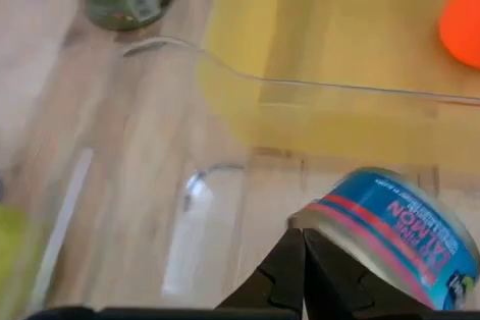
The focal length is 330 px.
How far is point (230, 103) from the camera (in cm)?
17.9
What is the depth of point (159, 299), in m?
0.207
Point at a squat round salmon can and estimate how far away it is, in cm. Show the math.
Position in the image: (395, 228)
Opposite edges: (330, 191), (477, 278)
Span in the image = sqrt((477 - 330)^2 + (278 - 191)^2) = 171 px
True span ≈ 6.7 cm
Distance from the camera = focal length * true span / span in the image = 330 * 6.7 / 171 = 12.9 cm
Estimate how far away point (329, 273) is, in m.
0.073
